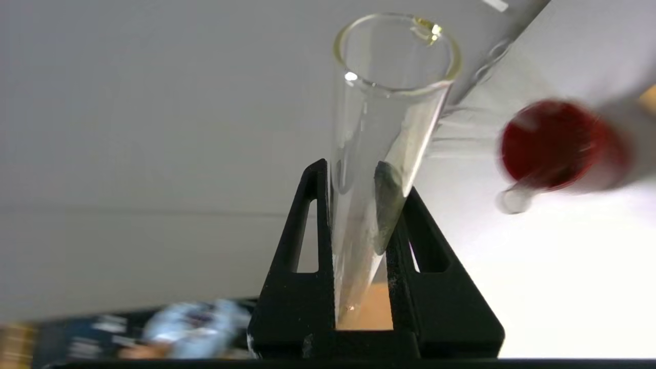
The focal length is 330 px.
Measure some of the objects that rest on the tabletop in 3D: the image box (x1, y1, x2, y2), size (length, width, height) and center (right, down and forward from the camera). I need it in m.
1. red cup: [500, 99, 630, 192], [0.076, 0.075, 0.090], [0.225, -0.031, 0.308] m

